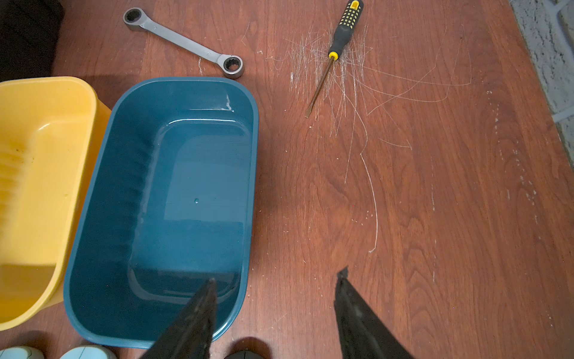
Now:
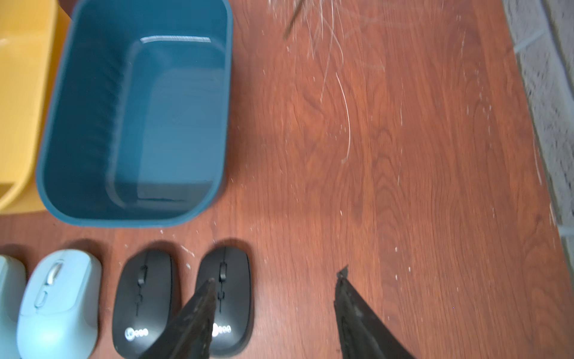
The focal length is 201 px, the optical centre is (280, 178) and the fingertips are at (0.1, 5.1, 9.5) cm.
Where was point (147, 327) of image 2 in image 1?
out of view
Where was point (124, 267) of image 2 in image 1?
out of view
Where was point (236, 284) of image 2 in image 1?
out of view
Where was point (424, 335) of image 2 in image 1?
out of view
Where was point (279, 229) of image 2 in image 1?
[302, 329]
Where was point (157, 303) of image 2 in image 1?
out of view
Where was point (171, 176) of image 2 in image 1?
[193, 264]
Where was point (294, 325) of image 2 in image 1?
out of view
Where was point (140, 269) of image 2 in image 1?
out of view
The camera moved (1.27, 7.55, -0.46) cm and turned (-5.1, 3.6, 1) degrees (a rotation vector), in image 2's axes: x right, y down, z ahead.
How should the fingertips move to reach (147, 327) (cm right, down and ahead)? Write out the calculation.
In image 1: out of view, so can't triangulate
Depth: about 18.5 cm
Right of the camera: about -12.3 cm
Down from the camera: about 12.8 cm
Offset = (right, down, depth) - fingertips = (-12.3, 12.8, 18.5) - (0.1, 5.1, 9.5) = (-12.4, 7.7, 9.0) cm
Between the fingers? no
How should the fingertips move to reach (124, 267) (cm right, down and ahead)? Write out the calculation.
In image 1: out of view, so can't triangulate
Depth: about 20.6 cm
Right of the camera: about -16.0 cm
Down from the camera: about 8.5 cm
Offset = (right, down, depth) - fingertips = (-16.0, 8.5, 20.6) - (0.1, 5.1, 9.5) = (-16.1, 3.4, 11.1) cm
Between the fingers? no
